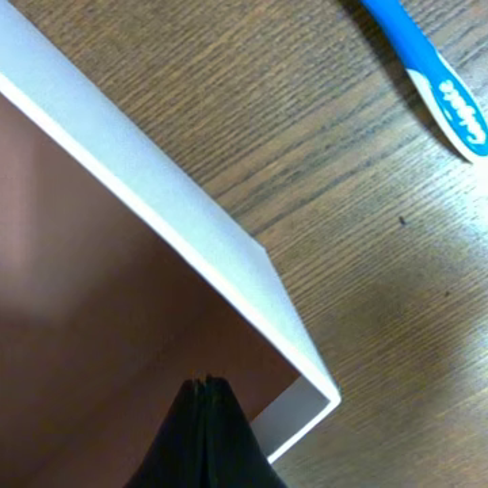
fingers to the blue toothbrush @ (448,96) forward along the tool axis (centimetres) = 8.3
the blue toothbrush @ (448,96) in-plane fingertip correction (centimetres) = right by 8.0, up by 5.2
